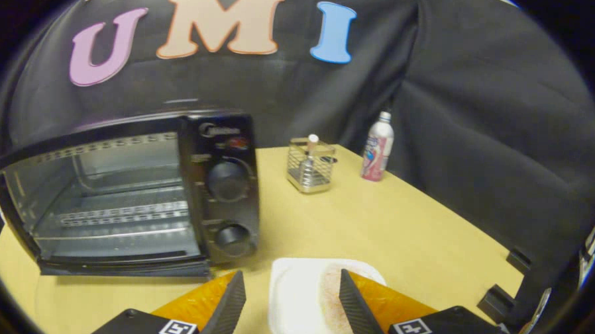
**Question:** Please tell me the depth of pixel <206, 125> as seen from the camera. I need it in cm.
**Answer:** 15.7 centimetres

**Question:** Who's farther from the camera here, the worktop at <400, 235> or the white plate at <297, 307>?
**Answer:** the worktop

**Question:** Is the camera closer to pixel <458, 105> than to the flat food at <331, 298>? Answer yes or no.
**Answer:** no

**Question:** What's the depth of pixel <246, 331> in this frame? I need it in cm.
**Answer:** 14.7 centimetres

**Question:** Using depth, how far is the white plate at <297, 307> from pixel <458, 105>? I need it in cm.
**Answer:** 87.5 centimetres

**Question:** Depth to pixel <195, 118>, please. I need it in cm.
**Answer:** 15.2 centimetres

**Question:** Compared with pixel <153, 135>, is pixel <372, 90> closer to the camera? Answer yes or no.
**Answer:** no

**Question:** please estimate depth for pixel <455, 174>
I need it in cm.
**Answer:** 68.5 centimetres

